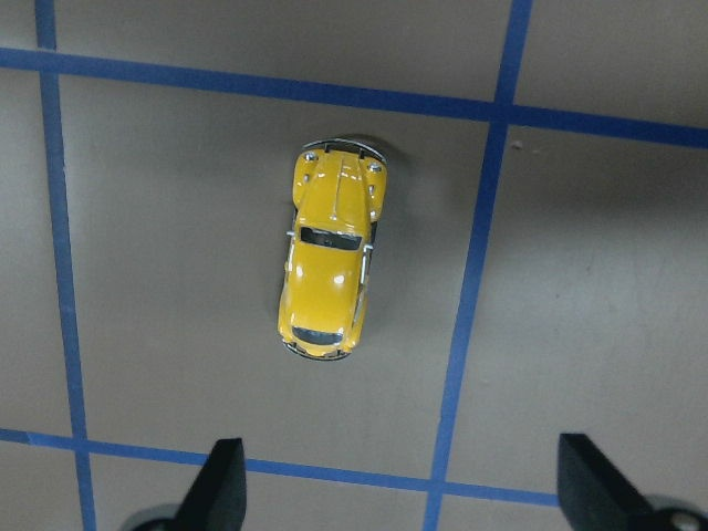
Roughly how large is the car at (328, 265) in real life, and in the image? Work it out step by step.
Actual size: about 12.7 cm
Edge pixels: (317, 358), (345, 139)
Apparent size = sqrt((345 - 317)^2 + (358 - 139)^2) = 221 px
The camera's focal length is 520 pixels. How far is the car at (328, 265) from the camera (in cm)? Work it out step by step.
Distance = focal length * actual size / apparent size = 520 * 12.7 / 221 = 29.9 cm
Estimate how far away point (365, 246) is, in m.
0.281
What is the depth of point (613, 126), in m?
0.273
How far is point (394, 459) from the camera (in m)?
0.363
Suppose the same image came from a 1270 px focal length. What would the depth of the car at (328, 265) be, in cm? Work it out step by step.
Distance = focal length * actual size / apparent size = 1270 * 12.7 / 221 = 73.0 cm
